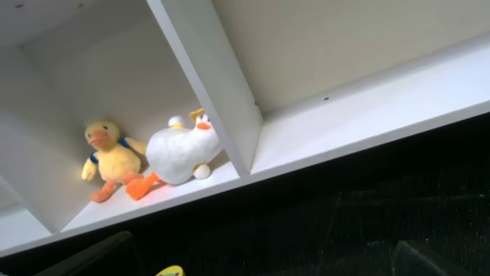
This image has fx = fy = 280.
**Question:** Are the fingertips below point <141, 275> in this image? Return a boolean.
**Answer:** False.

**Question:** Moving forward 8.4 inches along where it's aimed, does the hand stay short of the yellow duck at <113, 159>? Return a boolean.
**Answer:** True

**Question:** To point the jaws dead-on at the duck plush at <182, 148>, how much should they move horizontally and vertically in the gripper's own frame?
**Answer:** The alignment correction needed for the duck plush at <182, 148> in the gripper's own frame is 4.5 inches to the left and 3.4 inches down.

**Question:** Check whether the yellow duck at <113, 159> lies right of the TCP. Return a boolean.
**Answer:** False

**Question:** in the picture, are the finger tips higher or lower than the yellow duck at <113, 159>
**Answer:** The finger tips are lower in the picture.

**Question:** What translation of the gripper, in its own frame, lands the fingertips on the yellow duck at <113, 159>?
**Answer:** Go 10.4 inches to the left, 5.9 inches down and 12.6 inches forward.

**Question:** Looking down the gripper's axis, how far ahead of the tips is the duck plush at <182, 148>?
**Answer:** Looks like 9.4 inches.

